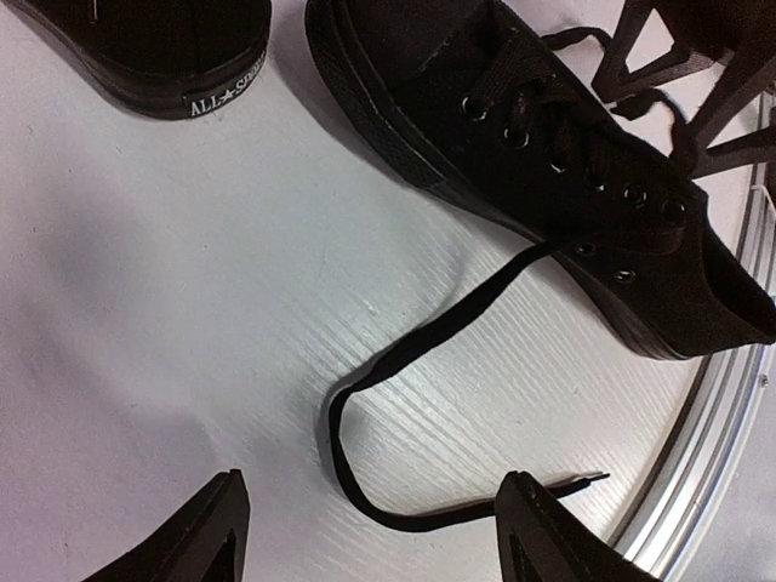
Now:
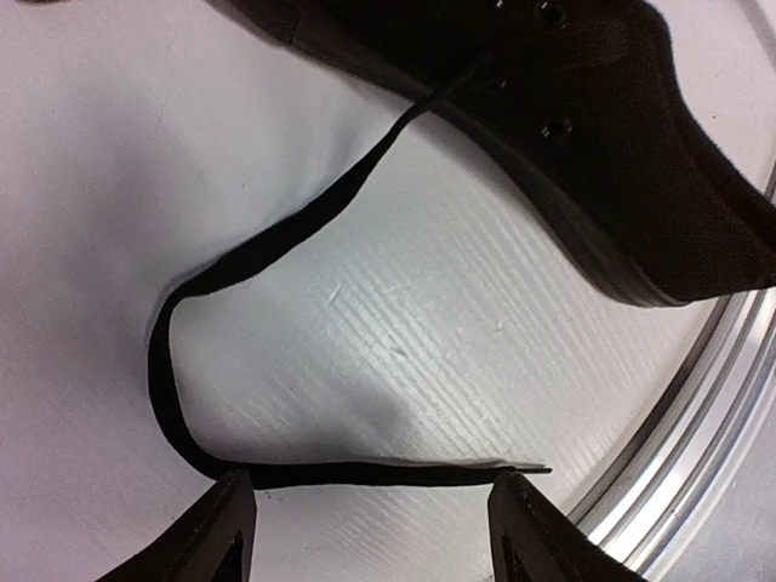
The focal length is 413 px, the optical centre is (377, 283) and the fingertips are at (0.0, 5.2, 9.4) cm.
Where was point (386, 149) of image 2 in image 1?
[508, 282]
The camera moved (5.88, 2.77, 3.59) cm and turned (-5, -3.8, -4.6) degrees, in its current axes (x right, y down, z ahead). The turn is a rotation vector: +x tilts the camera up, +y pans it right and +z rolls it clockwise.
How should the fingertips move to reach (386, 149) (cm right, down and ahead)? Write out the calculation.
Same point in image 1: (508, 282)
Lens distortion: small
Without the rotation = (508, 282) rotated by (5, 3.8, 4.6) degrees = (540, 257)
Parallax in x = 540 - 386 = 154 px
Pixels from centre = 540 - 377 = 163 px
Depth = (focal length · move right - pixels from centre · move ahead) / parallax = (413 · 5.88 - 163 · 3.59) / 154 = (2428.44 - 585.17) / 154 = 1843.27 / 154 = 12.0 cm
Right of the camera = (x - centre x) · depth / focal length = (386 - 377) · 12.0 / 413 = 0.3 cm
Down from the camera = (y - centre y) · depth / focal length = (149 - 283) · 12.0 / 413 = -3.9 cm
Offset = (right, down, depth) - fingertips = (0.3, -3.9, 12.0) - (0.0, 5.2, 9.4) = (0.3, -9.1, 2.6) cm
Is that point where the fingertips would close? no
